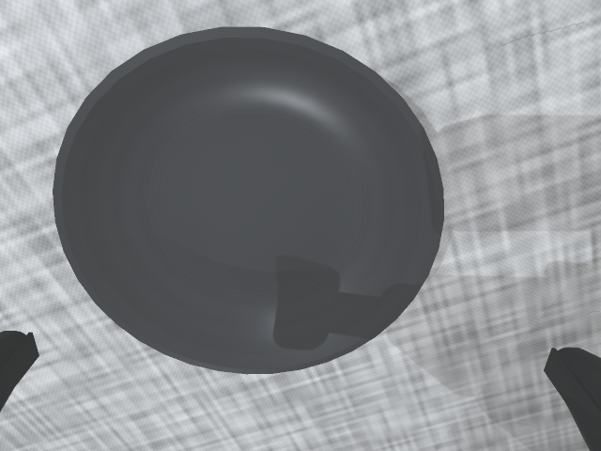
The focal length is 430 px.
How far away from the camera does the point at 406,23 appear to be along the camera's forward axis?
0.499ft

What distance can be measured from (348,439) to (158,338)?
0.137 meters

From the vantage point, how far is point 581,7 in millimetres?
151

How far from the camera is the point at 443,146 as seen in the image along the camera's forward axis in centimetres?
17.3

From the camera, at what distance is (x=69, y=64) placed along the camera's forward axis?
6.10 inches

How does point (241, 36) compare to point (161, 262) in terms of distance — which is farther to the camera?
point (161, 262)

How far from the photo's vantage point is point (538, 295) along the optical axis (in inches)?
8.27

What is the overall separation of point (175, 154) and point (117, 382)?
135 mm

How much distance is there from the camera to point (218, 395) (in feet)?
0.772

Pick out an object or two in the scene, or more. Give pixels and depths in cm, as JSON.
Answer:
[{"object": "bowl", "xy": [248, 200], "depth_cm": 17.7}]

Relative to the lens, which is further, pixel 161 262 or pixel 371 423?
pixel 371 423

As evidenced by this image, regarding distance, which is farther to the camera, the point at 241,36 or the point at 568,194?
the point at 568,194

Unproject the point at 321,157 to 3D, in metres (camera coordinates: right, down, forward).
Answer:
(0.008, -0.027, 0.170)

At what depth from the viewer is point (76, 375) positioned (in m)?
0.225

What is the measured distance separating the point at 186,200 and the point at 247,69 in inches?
2.37

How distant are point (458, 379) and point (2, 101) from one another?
0.807 feet

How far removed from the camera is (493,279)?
20.5 cm

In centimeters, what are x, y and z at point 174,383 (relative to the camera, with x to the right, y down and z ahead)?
(-6.7, 8.4, 23.0)
